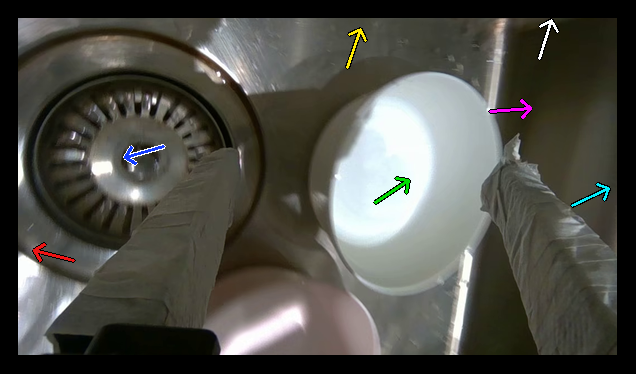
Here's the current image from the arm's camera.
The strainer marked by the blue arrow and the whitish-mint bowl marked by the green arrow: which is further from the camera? the whitish-mint bowl
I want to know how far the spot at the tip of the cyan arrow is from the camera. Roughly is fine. approximately 8 in
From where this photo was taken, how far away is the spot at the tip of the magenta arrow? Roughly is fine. approximately 10 in
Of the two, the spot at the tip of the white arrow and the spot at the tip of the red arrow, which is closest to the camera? the spot at the tip of the red arrow
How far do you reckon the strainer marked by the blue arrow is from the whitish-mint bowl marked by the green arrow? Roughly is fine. approximately 7 in
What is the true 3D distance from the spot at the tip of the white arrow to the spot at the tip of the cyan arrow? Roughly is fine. approximately 4 in
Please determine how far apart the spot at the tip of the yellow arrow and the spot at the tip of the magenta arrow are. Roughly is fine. approximately 5 in
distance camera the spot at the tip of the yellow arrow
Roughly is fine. approximately 9 in
